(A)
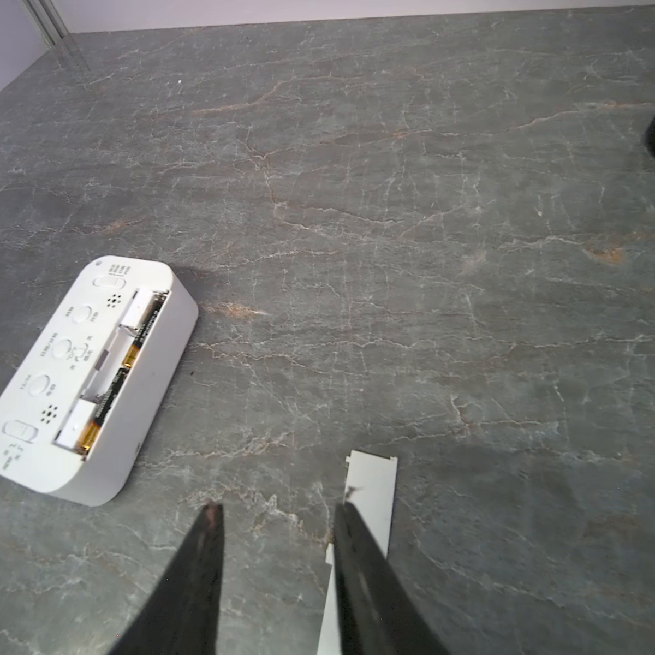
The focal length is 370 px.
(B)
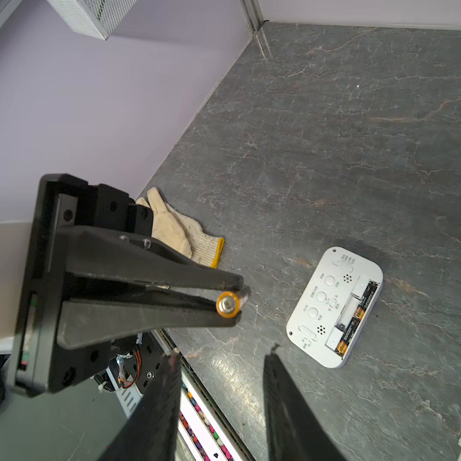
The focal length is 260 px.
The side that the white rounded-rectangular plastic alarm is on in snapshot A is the left.
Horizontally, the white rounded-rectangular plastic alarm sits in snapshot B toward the right.
